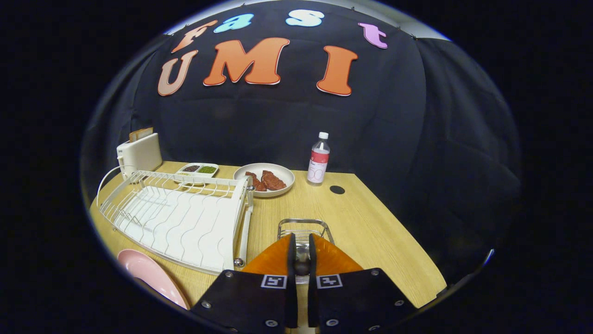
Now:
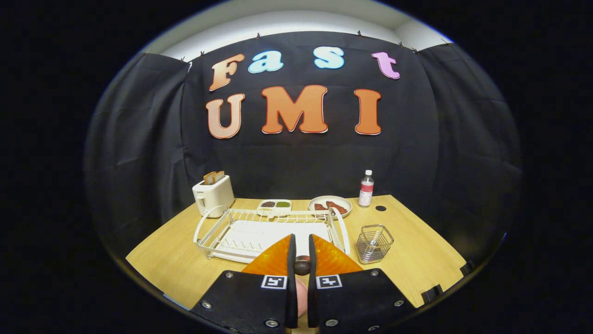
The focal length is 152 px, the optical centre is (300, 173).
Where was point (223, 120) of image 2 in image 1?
[171, 77]
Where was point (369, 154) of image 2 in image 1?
[331, 118]
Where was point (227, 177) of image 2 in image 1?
[154, 135]
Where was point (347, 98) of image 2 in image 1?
[314, 52]
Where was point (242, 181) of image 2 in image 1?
[178, 142]
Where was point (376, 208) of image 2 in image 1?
[331, 188]
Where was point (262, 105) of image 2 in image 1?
[212, 57]
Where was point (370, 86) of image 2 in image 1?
[346, 46]
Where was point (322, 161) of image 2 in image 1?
[266, 121]
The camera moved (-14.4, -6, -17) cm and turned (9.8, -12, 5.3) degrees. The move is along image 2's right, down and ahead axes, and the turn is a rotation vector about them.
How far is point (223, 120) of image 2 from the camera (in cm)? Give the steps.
Match in image 1: (171, 77)
Lens distortion: too large to triangulate
Estimated depth ≈ 77.2 cm
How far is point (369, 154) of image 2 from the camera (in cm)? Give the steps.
Match in image 1: (331, 118)
Lens distortion: too large to triangulate
Estimated depth ≈ 75.2 cm
